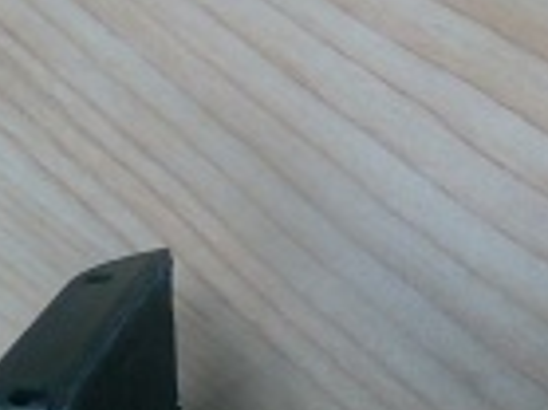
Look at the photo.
### I'd like the distance from the camera to the point at (128, 143).
Its depth is about 13 cm.

### What distance separates the point at (37, 293) from the camera?
It's roughly 12 cm from the lens.

### the depth at the point at (364, 293)?
12 cm, roughly.

### Compute the depth of the point at (242, 333) in camera coordinates.
The depth is 11 cm.

### How distant is the point at (29, 360) from the point at (526, 262)?
roughly 7 cm

### Length of the straight line joining the point at (411, 159) and the point at (242, 333)?
~4 cm

### In three-dimensional space, how far apart are the point at (128, 143) and the point at (37, 293)?
~3 cm

### Pick the farther one: the point at (411, 159) or the point at (29, 360).
The point at (411, 159).

